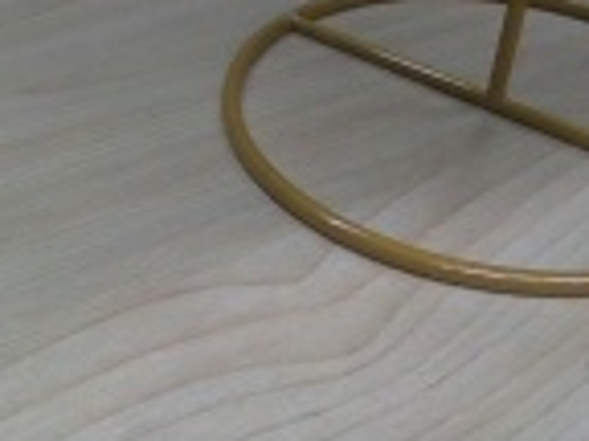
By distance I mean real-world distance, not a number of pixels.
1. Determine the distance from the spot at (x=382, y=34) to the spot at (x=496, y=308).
The distance separating the spot at (x=382, y=34) and the spot at (x=496, y=308) is roughly 13.2 cm.
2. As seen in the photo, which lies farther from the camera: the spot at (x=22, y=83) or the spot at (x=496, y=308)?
Depth comparison of the spot at (x=22, y=83) and the spot at (x=496, y=308): the farther is the spot at (x=22, y=83).
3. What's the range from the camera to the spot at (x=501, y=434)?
Seen from the camera, the spot at (x=501, y=434) lies at a depth of 17.6 cm.
